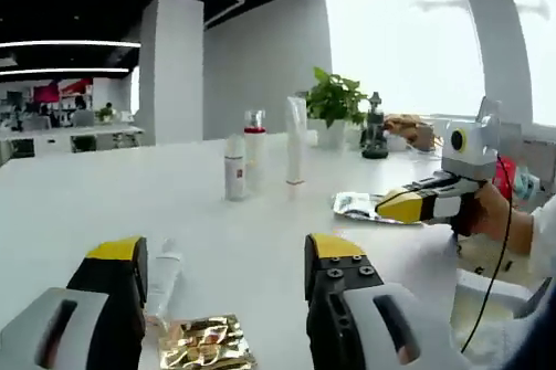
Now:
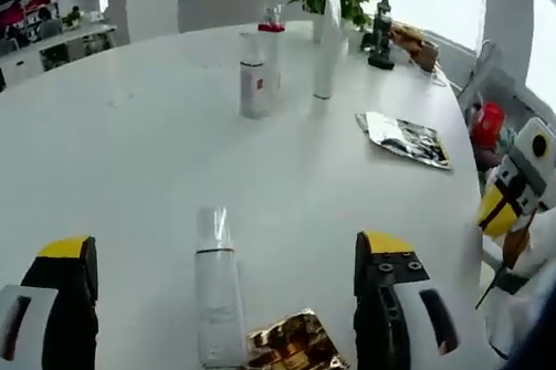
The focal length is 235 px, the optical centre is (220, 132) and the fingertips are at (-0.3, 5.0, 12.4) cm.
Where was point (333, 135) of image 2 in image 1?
[303, 212]
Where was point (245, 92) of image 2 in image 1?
[228, 180]
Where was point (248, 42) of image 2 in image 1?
[230, 138]
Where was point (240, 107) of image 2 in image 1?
[225, 194]
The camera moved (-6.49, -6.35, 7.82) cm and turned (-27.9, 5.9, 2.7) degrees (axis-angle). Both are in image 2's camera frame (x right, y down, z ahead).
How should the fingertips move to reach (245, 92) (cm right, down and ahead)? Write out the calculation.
In image 1: (228, 180)
Lens distortion: small
With the camera's turn undone = (228, 180) rotated by (27.9, -5.9, -2.7) degrees = (203, 63)
Parallax in x = 203 − 245 = -42 px
Pixels from centre = 203 − 220 = -17 px
Depth = (focal length × move right − pixels from centre × move ahead) / parallax = (235 × (-6.49) − (-17) × 7.82) / (-42) = (-1525.15 − (-132.94)) / (-42) = -1392.21 / (-42) = 33.1 cm
Right of the camera ≈ 3.7 cm
Down from the camera ≈ -5.8 cm
Offset = (right, down, depth) − fingertips = (3.7, -5.8, 33.1) − (-0.3, 5.0, 12.4) = (4.0, -10.8, 20.7) cm
Between the fingers? no
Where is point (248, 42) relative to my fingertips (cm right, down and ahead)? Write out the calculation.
In image 1: (230, 138)
Lens distortion: small
With the camera's turn undone = (230, 138) rotated by (27.9, -5.9, -2.7) degrees = (202, 15)
Parallax in x = 202 − 248 = -46 px
Pixels from centre = 202 − 220 = -18 px
Depth = (focal length × move right − pixels from centre × move ahead) / parallax = (235 × (-6.49) − (-18) × 7.82) / (-46) = (-1525.15 − (-140.76)) / (-46) = -1384.39 / (-46) = 30.1 cm
Right of the camera ≈ 3.8 cm
Down from the camera ≈ -12.3 cm
Offset = (right, down, depth) − fingertips = (3.8, -12.3, 30.1) − (-0.3, 5.0, 12.4) = (4.1, -17.3, 17.7) cm
Between the fingers? no
